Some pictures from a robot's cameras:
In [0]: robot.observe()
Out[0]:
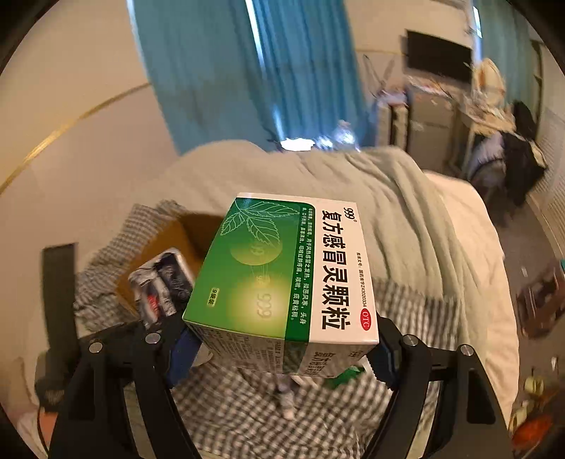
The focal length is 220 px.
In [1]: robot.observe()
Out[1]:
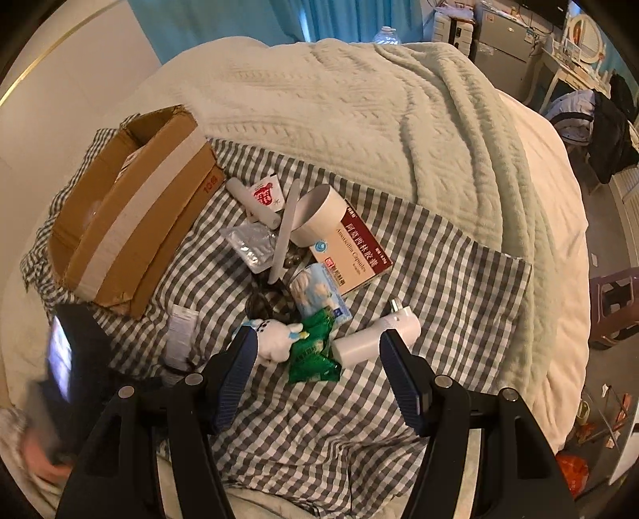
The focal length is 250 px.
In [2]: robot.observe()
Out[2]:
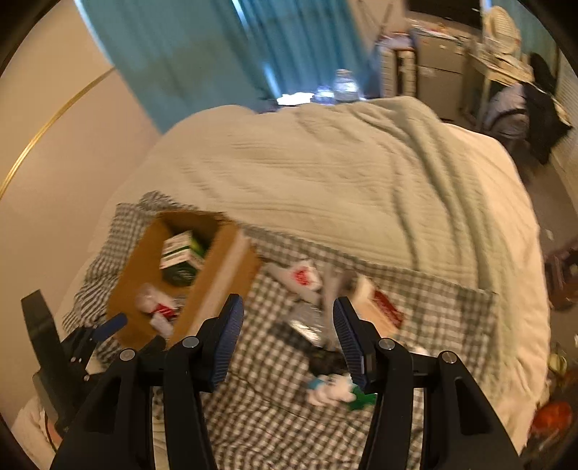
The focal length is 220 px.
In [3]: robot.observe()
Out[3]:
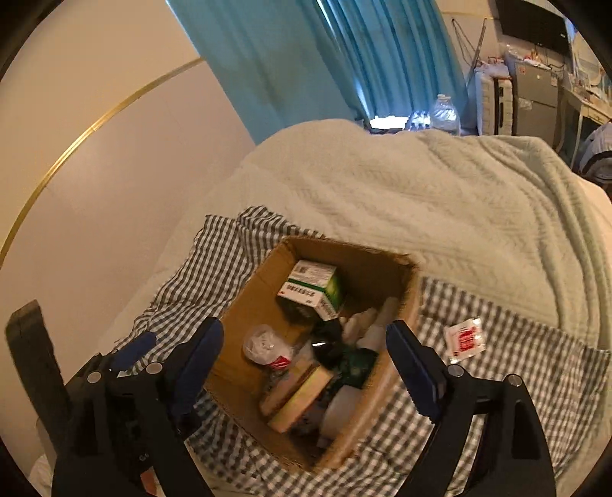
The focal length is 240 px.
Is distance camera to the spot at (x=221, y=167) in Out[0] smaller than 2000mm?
Yes
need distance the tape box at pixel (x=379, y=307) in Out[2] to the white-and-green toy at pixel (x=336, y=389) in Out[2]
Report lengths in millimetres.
It's about 148mm.
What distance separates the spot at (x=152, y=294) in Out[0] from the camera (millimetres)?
Roughly 185mm.
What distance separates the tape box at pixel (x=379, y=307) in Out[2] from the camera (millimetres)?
Its depth is about 332mm.
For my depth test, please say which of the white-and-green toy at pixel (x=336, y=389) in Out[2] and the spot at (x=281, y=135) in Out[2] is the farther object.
The spot at (x=281, y=135) in Out[2] is more distant.
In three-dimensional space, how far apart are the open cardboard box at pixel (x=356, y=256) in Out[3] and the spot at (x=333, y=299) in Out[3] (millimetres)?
Estimated: 91mm.
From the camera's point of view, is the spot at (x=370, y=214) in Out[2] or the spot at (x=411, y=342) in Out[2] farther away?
The spot at (x=370, y=214) in Out[2], by depth.
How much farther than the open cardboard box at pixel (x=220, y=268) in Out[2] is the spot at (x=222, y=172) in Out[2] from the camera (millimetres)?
Looks like 285mm.
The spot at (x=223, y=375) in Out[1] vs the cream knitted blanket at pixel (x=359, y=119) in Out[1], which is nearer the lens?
The closer one is the spot at (x=223, y=375) in Out[1].
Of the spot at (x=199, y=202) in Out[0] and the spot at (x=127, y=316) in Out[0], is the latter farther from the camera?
No
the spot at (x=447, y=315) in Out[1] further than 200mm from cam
Yes
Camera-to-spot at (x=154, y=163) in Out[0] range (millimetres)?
906mm.
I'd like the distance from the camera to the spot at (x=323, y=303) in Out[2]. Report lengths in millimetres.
It's 378mm away.
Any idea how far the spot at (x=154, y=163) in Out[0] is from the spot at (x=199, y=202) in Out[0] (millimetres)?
It's about 461mm.
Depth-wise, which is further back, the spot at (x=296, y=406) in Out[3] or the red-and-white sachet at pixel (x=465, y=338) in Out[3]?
Probably the red-and-white sachet at pixel (x=465, y=338) in Out[3].
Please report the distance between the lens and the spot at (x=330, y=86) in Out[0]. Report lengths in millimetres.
Roughly 1834mm.
